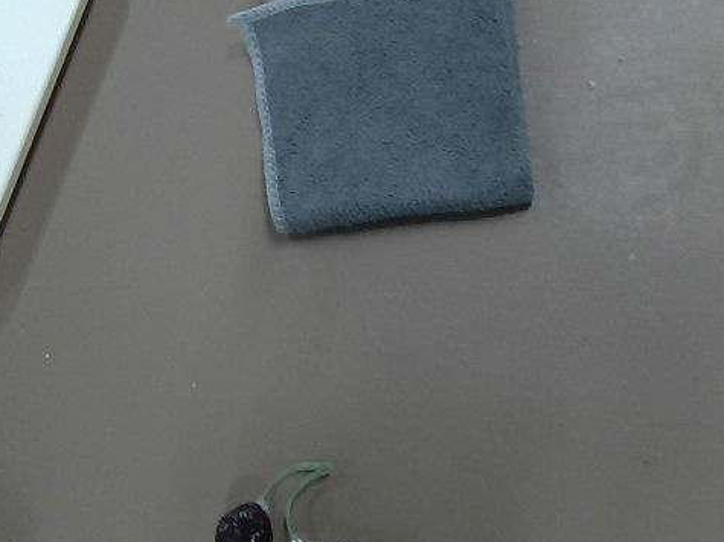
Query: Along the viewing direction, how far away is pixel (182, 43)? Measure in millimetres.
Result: 367 mm.
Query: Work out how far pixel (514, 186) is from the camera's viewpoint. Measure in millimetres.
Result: 312 mm.
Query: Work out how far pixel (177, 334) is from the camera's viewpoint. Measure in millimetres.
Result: 335 mm.
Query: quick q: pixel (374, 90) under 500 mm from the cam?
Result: Yep.
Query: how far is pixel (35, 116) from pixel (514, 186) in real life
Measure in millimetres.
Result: 236 mm.
